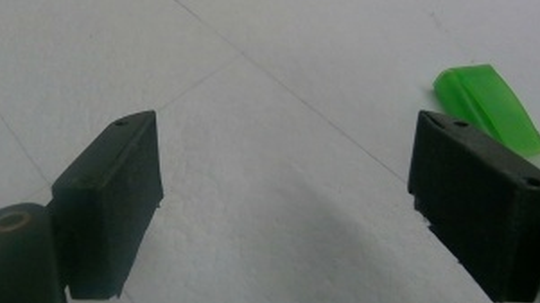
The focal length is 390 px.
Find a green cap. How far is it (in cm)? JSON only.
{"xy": [479, 101], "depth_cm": 14.4}
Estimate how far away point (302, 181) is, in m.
0.141
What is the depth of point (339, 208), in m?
0.136
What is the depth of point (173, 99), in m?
0.160
